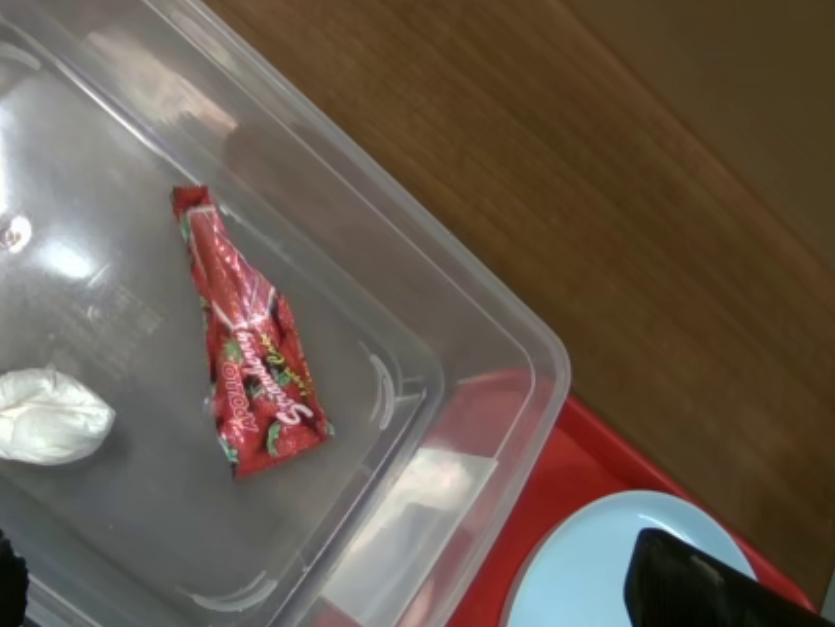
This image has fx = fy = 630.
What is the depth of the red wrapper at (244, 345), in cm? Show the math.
Real size ≈ 13.5 cm
Opposite edges: (192, 188), (284, 461)
Apparent size = sqrt((284 - 192)^2 + (461 - 188)^2) = 288 px
Distance = focal length * real size / apparent size = 630 * 13.5 / 288 = 29.5 cm
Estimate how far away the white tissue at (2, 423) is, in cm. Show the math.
Real size ≈ 3.2 cm
Opposite edges: (0, 457), (5, 375)
Apparent size = sqrt((5 - 0)^2 + (457 - 375)^2) = 82 px
Distance = focal length * real size / apparent size = 630 * 3.2 / 82 = 24.6 cm
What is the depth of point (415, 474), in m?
0.30
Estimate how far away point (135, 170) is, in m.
0.31
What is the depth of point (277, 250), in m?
0.32
